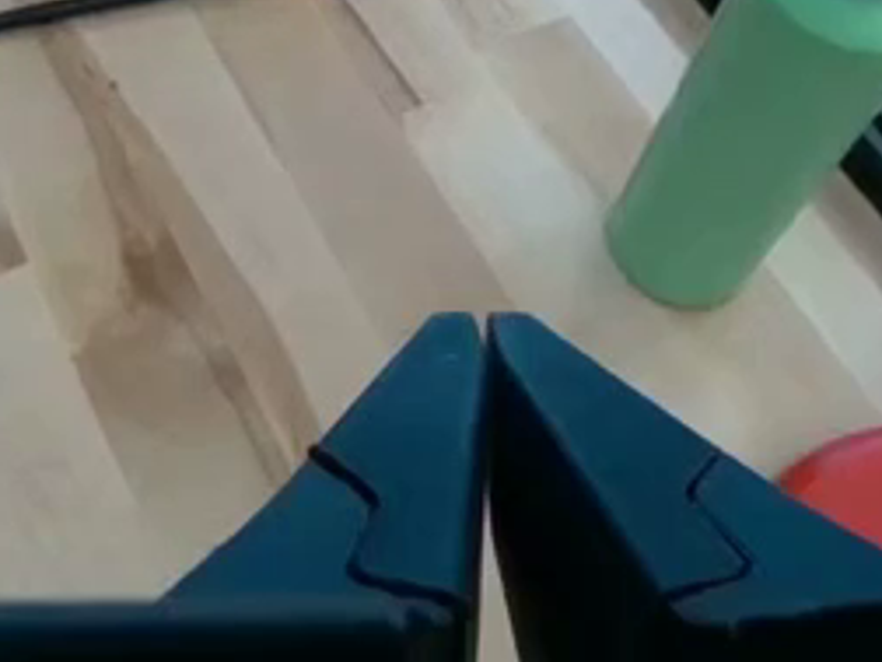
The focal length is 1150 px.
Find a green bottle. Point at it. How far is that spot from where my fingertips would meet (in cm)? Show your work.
Where the fingertips would meet: at (507, 372), depth ~ 10.9 cm
Green bottle: at (834, 5), depth ~ 26.7 cm
Ahead = object depth - fingertip depth = 26.7 - 10.9 = 15.8 cm
Right of the fingertips ~ 9.2 cm
Down from the fingertips ~ -5.9 cm
Distance = sqrt(ahead**2 + right**2 + down**2) = sqrt(15.8**2 + 9.2**2 + (-5.9)**2) = 19.2 cm
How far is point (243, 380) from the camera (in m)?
0.344
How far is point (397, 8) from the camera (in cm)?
43.3
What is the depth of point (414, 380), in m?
0.090
